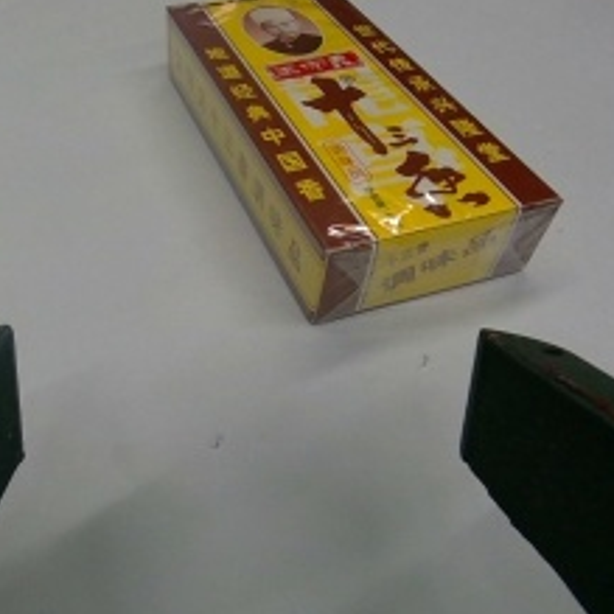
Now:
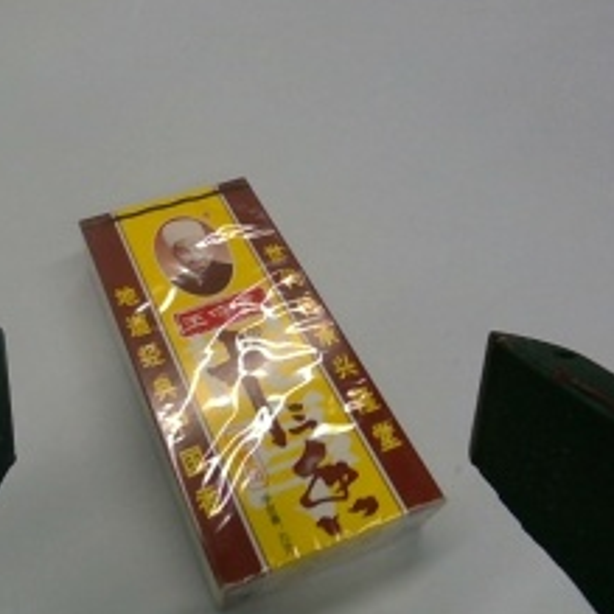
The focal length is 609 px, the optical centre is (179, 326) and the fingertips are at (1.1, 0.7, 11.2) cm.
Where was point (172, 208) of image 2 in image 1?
[258, 0]
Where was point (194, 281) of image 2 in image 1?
[284, 45]
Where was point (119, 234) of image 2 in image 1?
[206, 15]
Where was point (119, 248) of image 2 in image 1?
[207, 23]
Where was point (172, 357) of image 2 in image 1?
[264, 93]
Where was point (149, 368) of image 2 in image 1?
[242, 100]
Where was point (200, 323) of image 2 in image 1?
[292, 72]
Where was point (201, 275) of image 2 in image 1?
[290, 42]
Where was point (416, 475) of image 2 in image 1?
[527, 180]
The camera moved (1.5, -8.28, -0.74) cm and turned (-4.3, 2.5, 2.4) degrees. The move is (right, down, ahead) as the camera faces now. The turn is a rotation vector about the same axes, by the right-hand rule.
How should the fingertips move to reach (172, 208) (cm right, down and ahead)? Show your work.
Same point in image 1: (258, 0)
Lens distortion: small
Corrected for the turn = (258, 0) rotated by (4.3, -2.5, -2.4) degrees = (219, -62)
Disparity in y = -62 - 208 = -270 px
Pixels from centre = -62 - 326 = -388 px
Depth = (focal length · move down - pixels from centre · move ahead) / disparity = (609 · (-8.28) - (-388) · (-0.74)) / (-270) = (-5042.52 - 287.12) / (-270) = -5329.64 / (-270) = 19.7 cm
Right of the camera = (x - centre x) · depth / focal length = (172 - 179) · 19.7 / 609 = -0.2 cm
Down from the camera = (y - centre y) · depth / focal length = (208 - 326) · 19.7 / 609 = -3.8 cm
From the fingertips = (right, down, depth) - fingertips = (-0.2, -3.8, 19.7) - (1.1, 0.7, 11.2) = (-1.3, -4.5, 8.5) cm
Between the fingers? no
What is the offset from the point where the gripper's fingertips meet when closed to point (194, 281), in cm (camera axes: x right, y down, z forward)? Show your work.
Same point in image 1: (284, 45)
Lens distortion: small
Corrected for the turn = (284, 45) rotated by (4.3, -2.5, -2.4) degrees = (247, -14)
Disparity in y = -14 - 281 = -295 px
Pixels from centre = -14 - 326 = -340 px
Depth = (focal length · move down - pixels from centre · move ahead) / disparity = (609 · (-8.28) - (-340) · (-0.74)) / (-295) = (-5042.52 - 251.6) / (-295) = -5294.12 / (-295) = 17.9 cm
Right of the camera = (x - centre x) · depth / focal length = (194 - 179) · 17.9 / 609 = 0.4 cm
Down from the camera = (y - centre y) · depth / focal length = (281 - 326) · 17.9 / 609 = -1.3 cm
From the fingertips = (right, down, depth) - fingertips = (0.4, -1.3, 17.9) - (1.1, 0.7, 11.2) = (-0.7, -2.0, 6.7) cm
Between the fingers? no
